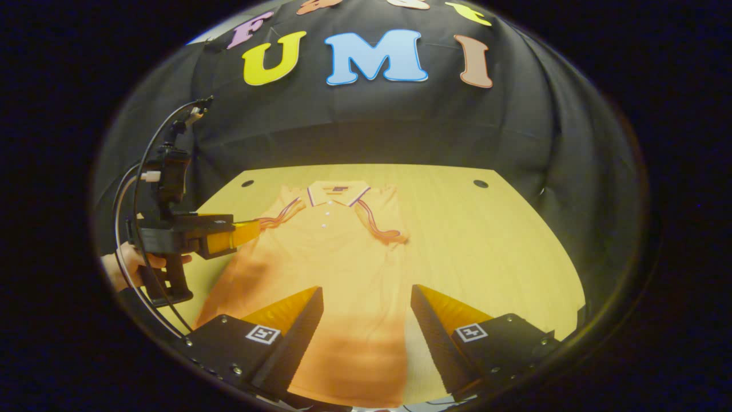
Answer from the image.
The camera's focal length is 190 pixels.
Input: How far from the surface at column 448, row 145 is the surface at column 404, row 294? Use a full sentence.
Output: A straight line from the surface at column 404, row 294 to the surface at column 448, row 145 would be 61.0 cm long.
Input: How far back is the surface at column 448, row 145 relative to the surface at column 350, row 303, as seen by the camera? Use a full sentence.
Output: Subtracting the depth of the surface at column 350, row 303 from that of the surface at column 448, row 145 gives 36.3 cm.
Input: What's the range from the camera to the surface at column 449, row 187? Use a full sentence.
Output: The surface at column 449, row 187 sits 51.7 cm from the camera.
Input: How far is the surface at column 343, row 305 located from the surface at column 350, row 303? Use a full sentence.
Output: The estimated distance from the surface at column 350, row 303 to the surface at column 343, row 305 is 1.2 cm.
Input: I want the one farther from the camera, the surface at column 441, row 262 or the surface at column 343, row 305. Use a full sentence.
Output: Looking at the surface at column 441, row 262 and the surface at column 343, row 305, the one further back is the surface at column 441, row 262.
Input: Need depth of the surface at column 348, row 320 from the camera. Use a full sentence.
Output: The camera is separated from the surface at column 348, row 320 by 22.2 cm.
